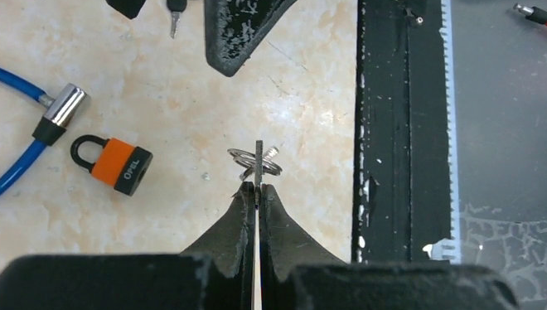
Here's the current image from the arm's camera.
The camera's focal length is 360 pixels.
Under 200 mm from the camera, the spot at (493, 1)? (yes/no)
No
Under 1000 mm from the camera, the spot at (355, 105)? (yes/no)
Yes
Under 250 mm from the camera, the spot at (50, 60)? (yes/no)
No
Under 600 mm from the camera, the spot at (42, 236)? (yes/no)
Yes
